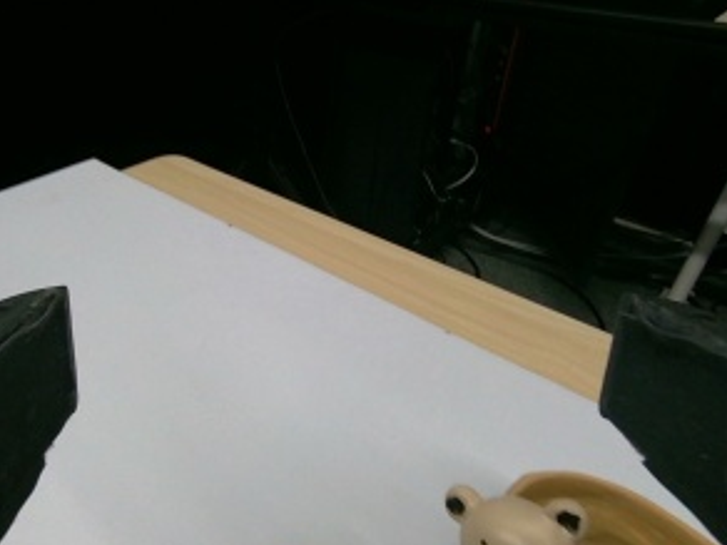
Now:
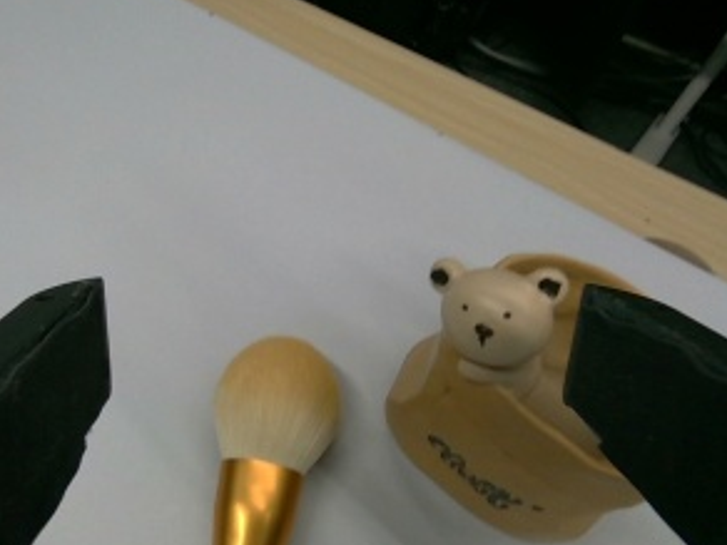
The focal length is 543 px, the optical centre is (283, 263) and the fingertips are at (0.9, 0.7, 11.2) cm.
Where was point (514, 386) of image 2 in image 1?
out of view
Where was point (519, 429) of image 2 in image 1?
out of view
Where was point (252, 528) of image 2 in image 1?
out of view
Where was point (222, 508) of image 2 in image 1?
out of view
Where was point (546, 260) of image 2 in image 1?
[562, 484]
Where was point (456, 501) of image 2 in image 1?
out of view
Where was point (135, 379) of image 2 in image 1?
out of view
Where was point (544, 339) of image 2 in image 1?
out of view
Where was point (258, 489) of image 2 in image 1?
out of view
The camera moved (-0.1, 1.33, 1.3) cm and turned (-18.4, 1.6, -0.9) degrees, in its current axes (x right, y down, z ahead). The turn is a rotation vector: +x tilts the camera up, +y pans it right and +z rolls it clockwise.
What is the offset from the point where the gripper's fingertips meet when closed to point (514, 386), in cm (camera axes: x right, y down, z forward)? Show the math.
In image 1: out of view, so can't triangulate
Depth by eye ≈ 14.7 cm
Right of the camera = (x − centre x) × depth ÷ focal length = (514 − 283) × 14.7 ÷ 543 = 6.3 cm
Down from the camera = (y − centre y) × depth ÷ focal length = (386 − 263) × 14.7 ÷ 543 = 3.3 cm
From the fingertips = (right, down, depth) − fingertips = (6.3, 3.3, 14.7) − (0.9, 0.7, 11.2) = (5.4, 2.6, 3.5) cm
Between the fingers? no
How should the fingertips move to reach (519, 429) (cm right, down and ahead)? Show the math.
In image 1: out of view, so can't triangulate
Depth by eye ≈ 14.8 cm
Right of the camera = (x − centre x) × depth ÷ focal length = (519 − 283) × 14.8 ÷ 543 = 6.4 cm
Down from the camera = (y − centre y) × depth ÷ focal length = (429 − 263) × 14.8 ÷ 543 = 4.5 cm
From the fingertips = (right, down, depth) − fingertips = (6.4, 4.5, 14.8) − (0.9, 0.7, 11.2) = (5.5, 3.8, 3.6) cm
Between the fingers? no
